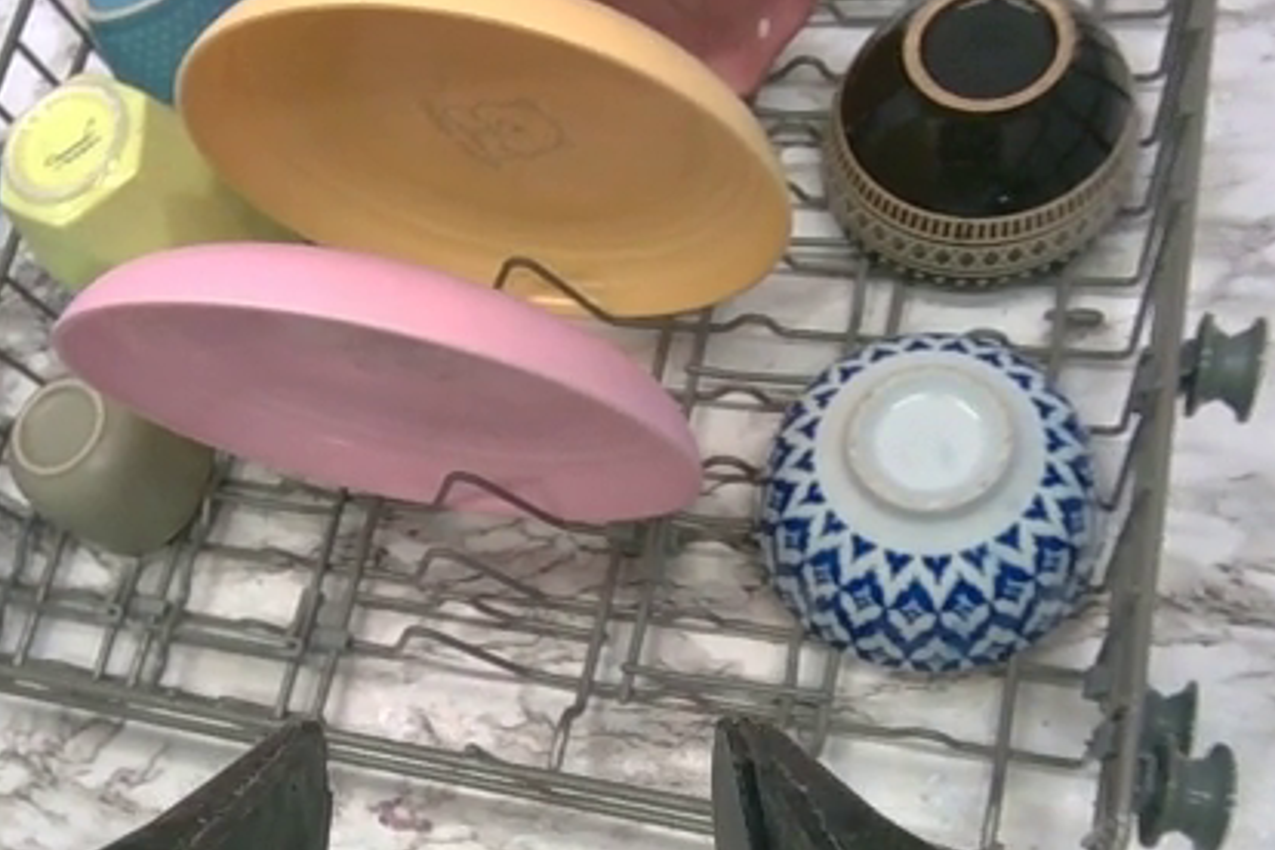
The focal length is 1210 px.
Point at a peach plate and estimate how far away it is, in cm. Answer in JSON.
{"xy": [488, 130], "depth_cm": 39.9}
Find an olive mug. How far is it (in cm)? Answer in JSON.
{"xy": [109, 457], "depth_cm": 44.8}
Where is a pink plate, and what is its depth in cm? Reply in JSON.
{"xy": [383, 380], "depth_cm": 38.3}
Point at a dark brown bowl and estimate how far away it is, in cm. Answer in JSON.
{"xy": [987, 130], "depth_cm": 39.3}
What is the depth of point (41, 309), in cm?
52.9
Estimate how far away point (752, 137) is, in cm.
33.7
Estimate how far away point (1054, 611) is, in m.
0.38
